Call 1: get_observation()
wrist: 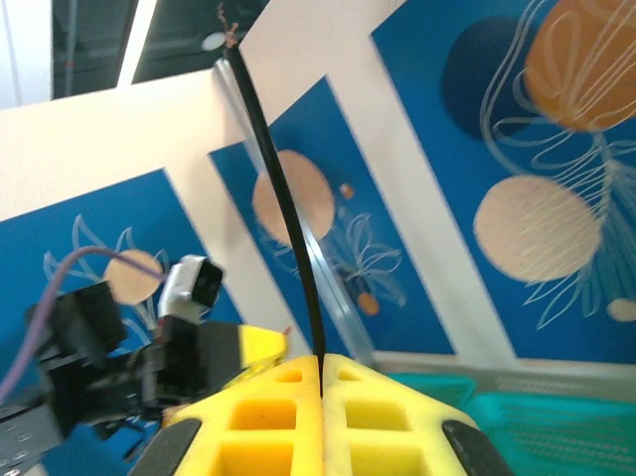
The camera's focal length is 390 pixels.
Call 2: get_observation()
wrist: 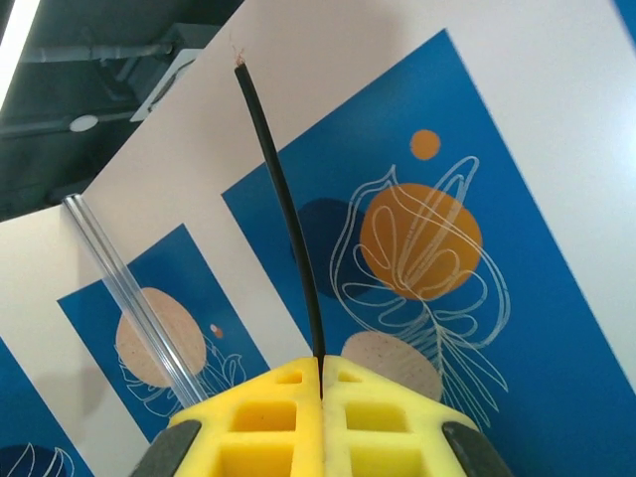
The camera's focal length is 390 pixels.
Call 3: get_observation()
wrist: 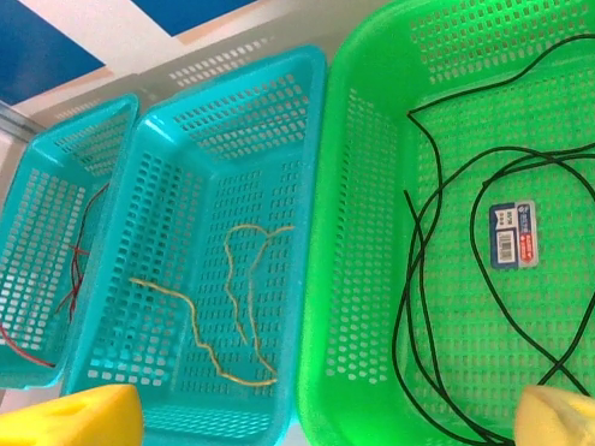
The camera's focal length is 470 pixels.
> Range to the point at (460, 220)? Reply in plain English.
Estimated at 39.2 cm.
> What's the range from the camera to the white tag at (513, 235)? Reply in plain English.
That's 35.9 cm.
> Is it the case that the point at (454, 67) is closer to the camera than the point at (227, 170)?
Yes
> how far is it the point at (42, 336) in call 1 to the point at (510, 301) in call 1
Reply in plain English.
roughly 64.7 cm
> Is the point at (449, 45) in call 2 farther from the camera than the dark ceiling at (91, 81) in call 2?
No
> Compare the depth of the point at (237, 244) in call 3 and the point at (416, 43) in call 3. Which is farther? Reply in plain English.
The point at (237, 244) in call 3 is more distant.
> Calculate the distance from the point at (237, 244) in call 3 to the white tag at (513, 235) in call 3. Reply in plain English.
approx 29.2 cm
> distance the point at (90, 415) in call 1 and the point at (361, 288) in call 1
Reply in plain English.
They're about 66.3 cm apart.
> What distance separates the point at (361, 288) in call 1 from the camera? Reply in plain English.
92.7 cm.
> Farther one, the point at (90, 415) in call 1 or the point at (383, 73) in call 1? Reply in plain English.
The point at (383, 73) in call 1 is more distant.
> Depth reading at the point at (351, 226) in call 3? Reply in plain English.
Estimated at 37.6 cm.
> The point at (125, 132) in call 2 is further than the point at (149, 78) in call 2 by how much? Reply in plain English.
The point at (125, 132) in call 2 is farther by 48.0 cm.
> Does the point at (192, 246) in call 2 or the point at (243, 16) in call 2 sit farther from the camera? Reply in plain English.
The point at (192, 246) in call 2 lies farther out.
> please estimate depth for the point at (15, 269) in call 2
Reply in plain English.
75.4 cm.
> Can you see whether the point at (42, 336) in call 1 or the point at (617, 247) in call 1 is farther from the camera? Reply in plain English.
The point at (617, 247) in call 1 is farther.
